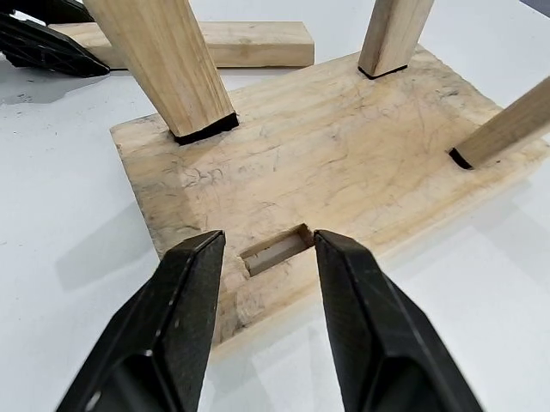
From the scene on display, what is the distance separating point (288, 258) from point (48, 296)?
0.409 feet

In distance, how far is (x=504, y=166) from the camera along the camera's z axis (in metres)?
0.150

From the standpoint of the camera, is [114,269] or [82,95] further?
[82,95]

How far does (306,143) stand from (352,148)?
2.7 centimetres

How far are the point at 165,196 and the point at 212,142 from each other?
0.141ft

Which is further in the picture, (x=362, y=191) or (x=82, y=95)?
(x=82, y=95)

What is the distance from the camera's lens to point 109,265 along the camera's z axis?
14.2 centimetres

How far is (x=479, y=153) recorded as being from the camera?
0.465ft

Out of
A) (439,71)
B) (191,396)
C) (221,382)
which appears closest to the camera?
(191,396)

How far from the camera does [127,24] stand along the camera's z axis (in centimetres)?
10.4

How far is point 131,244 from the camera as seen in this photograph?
149mm

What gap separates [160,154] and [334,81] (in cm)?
12.8

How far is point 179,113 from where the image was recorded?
139 millimetres

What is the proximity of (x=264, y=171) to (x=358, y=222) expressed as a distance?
57 millimetres

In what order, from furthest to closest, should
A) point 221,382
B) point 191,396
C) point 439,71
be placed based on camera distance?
point 439,71 > point 221,382 > point 191,396

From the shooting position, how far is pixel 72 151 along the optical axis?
0.174 metres

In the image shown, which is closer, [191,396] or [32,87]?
[191,396]

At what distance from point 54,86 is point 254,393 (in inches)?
10.43

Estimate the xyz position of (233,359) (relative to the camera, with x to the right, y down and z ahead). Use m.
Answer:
(-0.018, 0.065, 0.123)

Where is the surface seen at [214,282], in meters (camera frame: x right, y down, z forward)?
(-0.019, 0.020, 0.087)

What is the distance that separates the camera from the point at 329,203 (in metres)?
0.134

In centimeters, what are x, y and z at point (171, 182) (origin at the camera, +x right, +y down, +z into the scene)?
(-5.3, -2.1, 13.9)

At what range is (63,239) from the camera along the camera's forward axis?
0.147 metres
